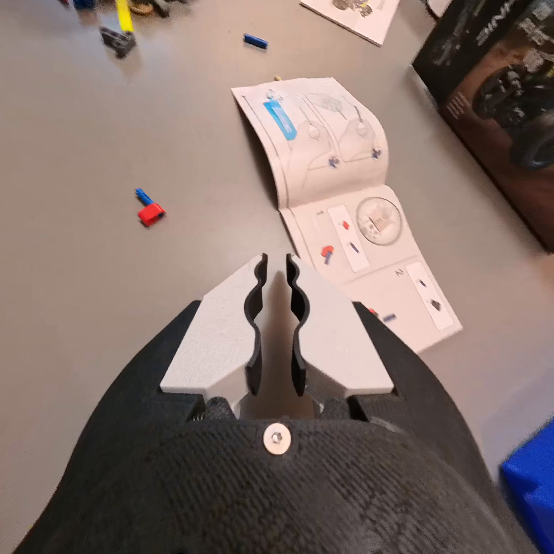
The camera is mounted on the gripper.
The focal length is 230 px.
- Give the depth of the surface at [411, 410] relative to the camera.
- 5.9 cm
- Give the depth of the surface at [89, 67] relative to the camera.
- 18.4 cm
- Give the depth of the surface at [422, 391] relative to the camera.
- 6.3 cm
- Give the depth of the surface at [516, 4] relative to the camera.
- 18.4 cm
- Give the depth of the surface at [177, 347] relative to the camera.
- 7.4 cm
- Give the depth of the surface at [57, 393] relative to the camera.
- 12.1 cm
